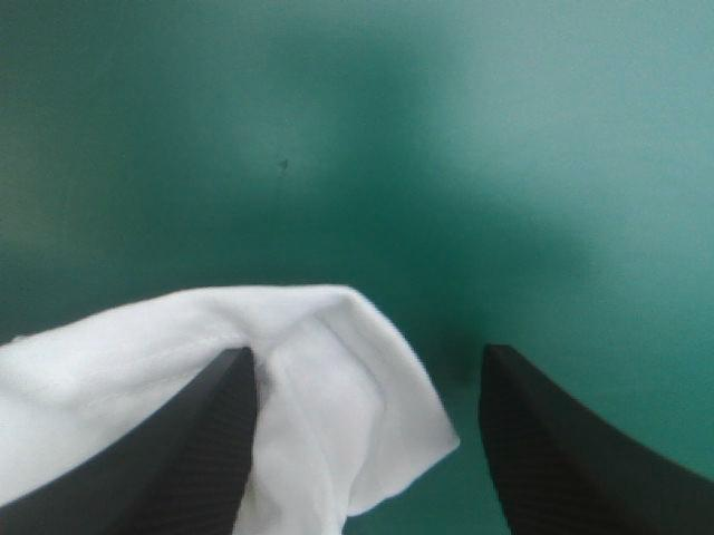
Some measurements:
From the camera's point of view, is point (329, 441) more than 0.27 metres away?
No

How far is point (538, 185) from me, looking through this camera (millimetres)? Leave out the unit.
116

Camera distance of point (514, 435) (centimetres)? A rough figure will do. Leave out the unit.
10

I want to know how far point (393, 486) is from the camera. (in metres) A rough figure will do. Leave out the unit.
0.13

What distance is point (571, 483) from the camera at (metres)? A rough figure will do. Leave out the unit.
0.07

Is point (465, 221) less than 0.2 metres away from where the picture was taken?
Yes

